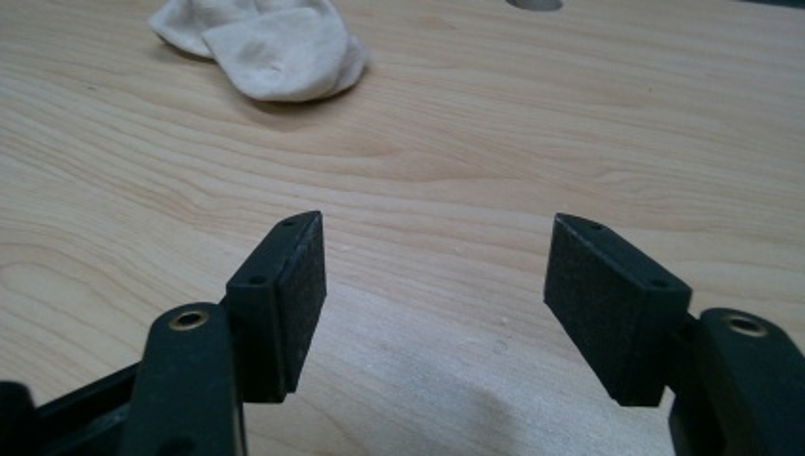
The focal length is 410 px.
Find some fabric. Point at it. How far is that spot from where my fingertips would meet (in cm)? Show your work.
Where the fingertips would meet: pixel (434, 251), depth ≈ 11.2 cm
Fabric: pixel (285, 52), depth ≈ 23.7 cm
Ahead = object depth − fingertip depth = 23.7 − 11.2 = 12.5 cm
Right of the fingertips ≈ -7.6 cm
Down from the fingertips ≈ -10.8 cm
Total distance = √(ahead² + right² + down²) = √(12.5² + (-7.6)² + (-10.8)²) = 18.2 cm
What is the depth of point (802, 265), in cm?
15.9
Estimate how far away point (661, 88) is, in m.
0.26
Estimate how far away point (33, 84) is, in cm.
24.3
